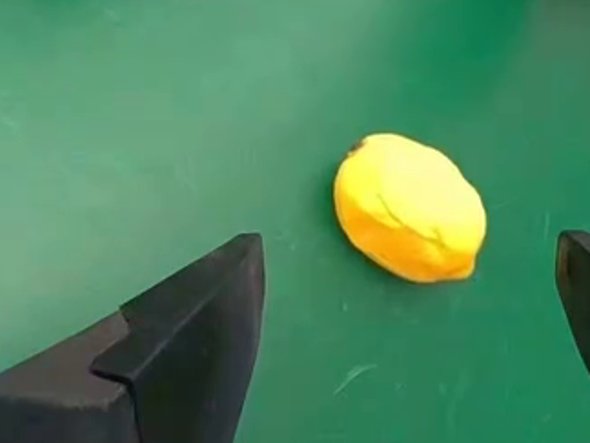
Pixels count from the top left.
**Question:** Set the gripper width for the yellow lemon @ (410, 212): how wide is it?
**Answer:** approx. 63 mm

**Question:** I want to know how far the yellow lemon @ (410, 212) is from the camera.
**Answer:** approx. 224 mm

